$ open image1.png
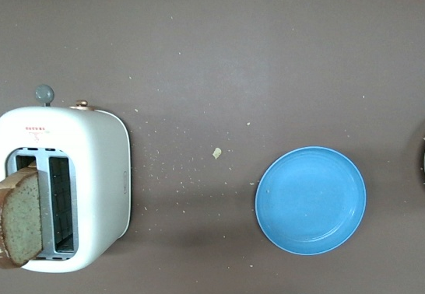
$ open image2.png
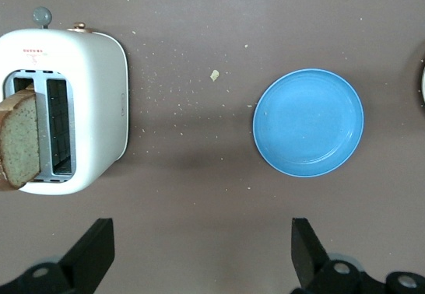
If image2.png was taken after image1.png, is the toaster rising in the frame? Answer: yes
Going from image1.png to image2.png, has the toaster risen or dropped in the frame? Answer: risen
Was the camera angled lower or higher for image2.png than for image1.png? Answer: lower
